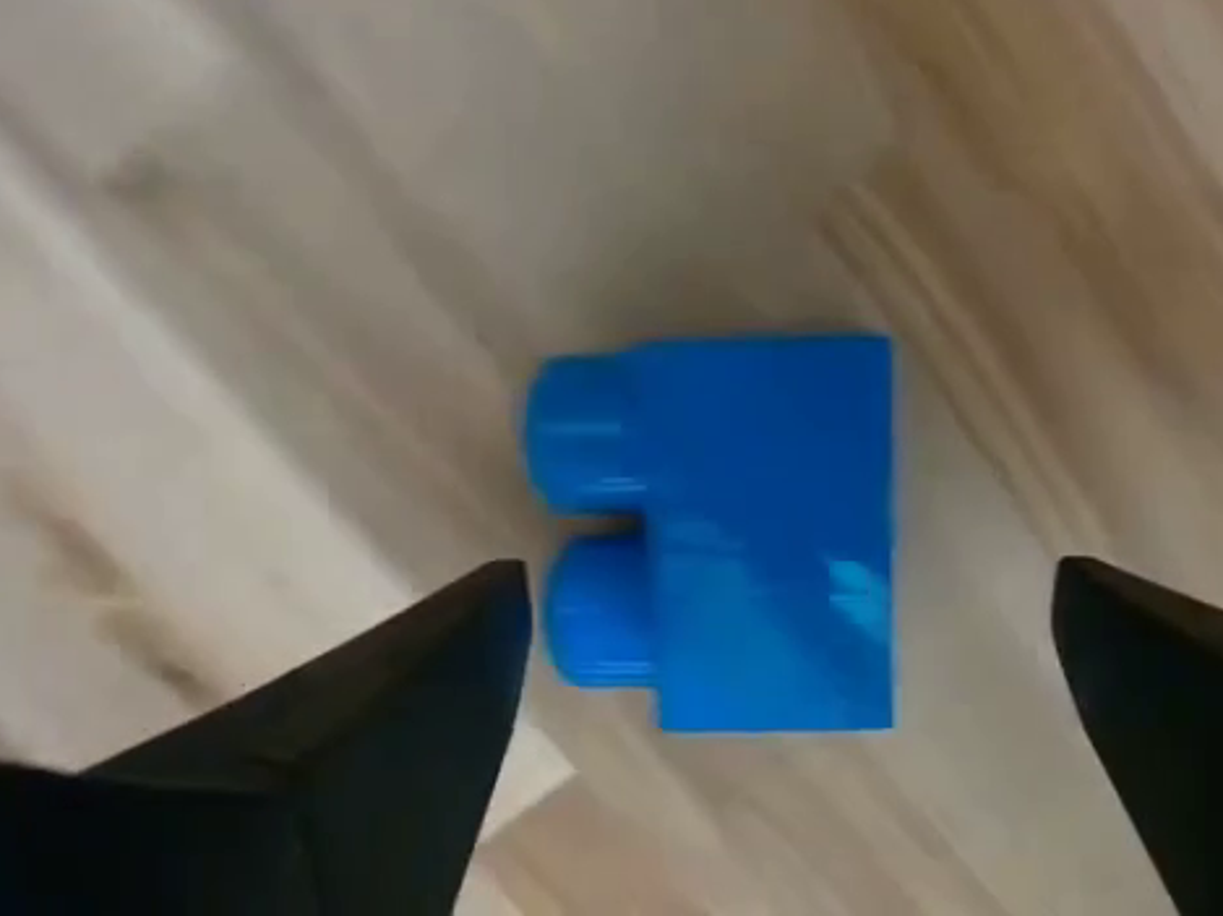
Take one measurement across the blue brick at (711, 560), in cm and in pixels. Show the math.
Real span ~ 6.4 cm
Edge pixels: (708, 337), (714, 731)
Span in pixels = sqrt((714 - 708)**2 + (731 - 337)**2) = 394 px
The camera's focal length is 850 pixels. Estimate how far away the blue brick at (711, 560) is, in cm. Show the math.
Depth = focal length * real span / span in pixels = 850 * 6.4 / 394 = 13.8 cm
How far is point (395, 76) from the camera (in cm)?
15.0
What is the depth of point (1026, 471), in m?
0.160
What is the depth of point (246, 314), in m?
0.160
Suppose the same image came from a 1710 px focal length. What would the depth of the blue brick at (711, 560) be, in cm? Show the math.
Depth = focal length * real span / span in pixels = 1710 * 6.4 / 394 = 27.8 cm
